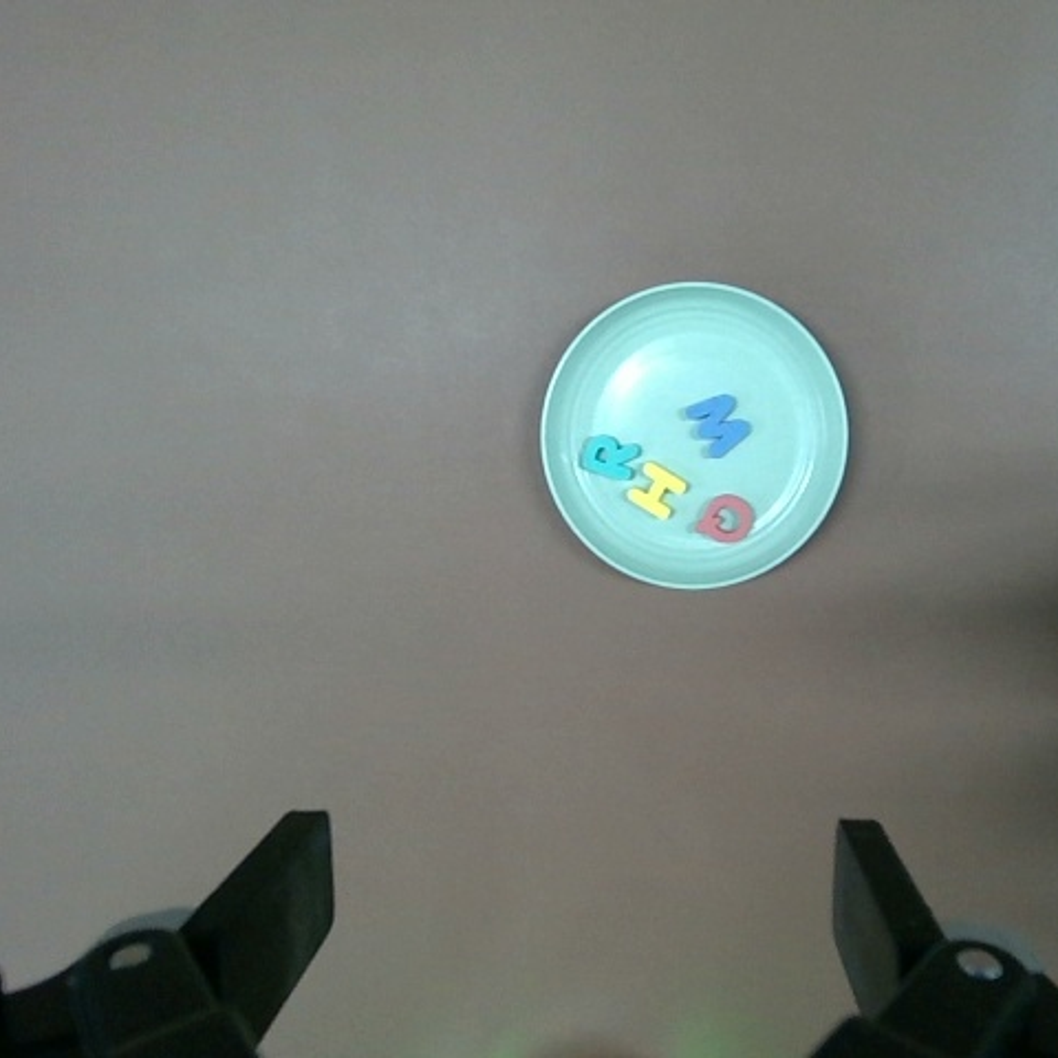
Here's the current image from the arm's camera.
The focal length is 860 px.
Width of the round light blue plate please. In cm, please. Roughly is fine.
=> 20 centimeters, roughly.
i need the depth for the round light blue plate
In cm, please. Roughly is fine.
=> Roughly 57 centimeters from the viewpoint.
